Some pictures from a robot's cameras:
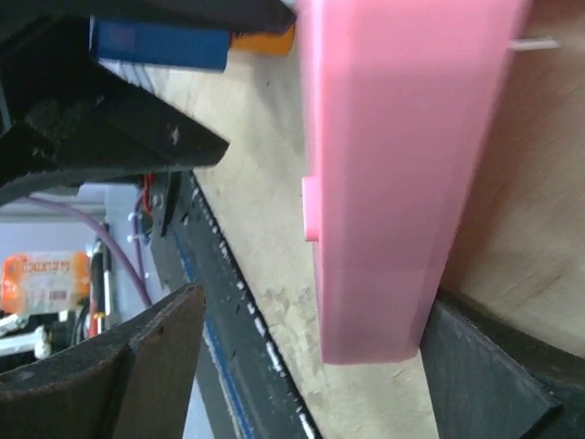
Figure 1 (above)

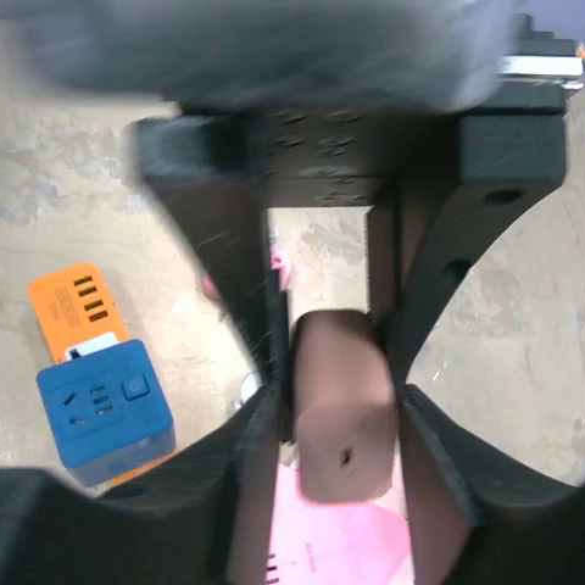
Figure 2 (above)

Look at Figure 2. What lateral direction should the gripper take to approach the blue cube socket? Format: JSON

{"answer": "left"}

